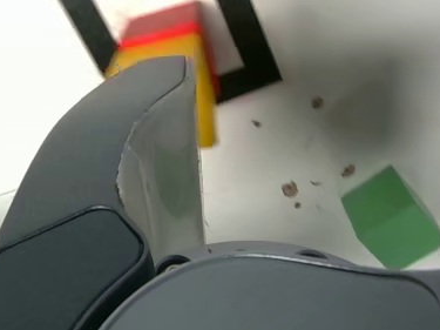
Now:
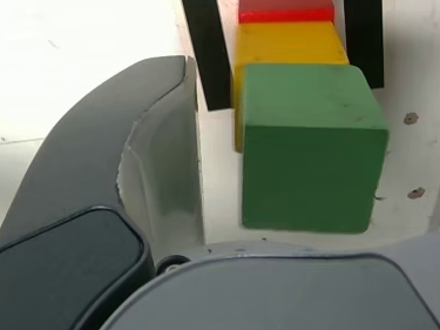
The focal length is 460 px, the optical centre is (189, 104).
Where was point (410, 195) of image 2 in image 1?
[343, 174]
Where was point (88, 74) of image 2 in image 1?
[24, 127]
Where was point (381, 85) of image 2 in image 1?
[279, 78]
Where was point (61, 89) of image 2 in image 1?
[4, 146]
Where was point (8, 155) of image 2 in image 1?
out of view
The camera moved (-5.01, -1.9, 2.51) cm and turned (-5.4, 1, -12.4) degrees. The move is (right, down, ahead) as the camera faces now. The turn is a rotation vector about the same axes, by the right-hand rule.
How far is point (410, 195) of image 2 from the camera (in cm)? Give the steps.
In image 1: (343, 174)
Lens distortion: small
Without the rotation = (343, 174) rotated by (5.4, -1, 12.4) degrees = (319, 160)
Parallax in x = 319 - 410 = -91 px
Pixels from centre = 319 - 189 = 130 px
Depth = (focal length * move right - pixels from centre * move ahead) / parallax = (460 * (-5.01) - 130 * 2.51) / (-91) = (-2304.6 - 326.3) / (-91) = -2630.9 / (-91) = 28.9 cm
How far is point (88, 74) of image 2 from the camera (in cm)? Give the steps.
In image 1: (24, 127)
Lens distortion: small
Without the rotation = (24, 127) rotated by (5.4, -1, 12.4) degrees = (18, 47)
Parallax in x = 18 - 88 = -70 px
Pixels from centre = 18 - 189 = -171 px
Depth = (focal length * move right - pixels from centre * move ahead) / parallax = (460 * (-5.01) - (-171) * 2.51) / (-70) = (-2304.6 - (-429.21)) / (-70) = -1875.39 / (-70) = 26.8 cm
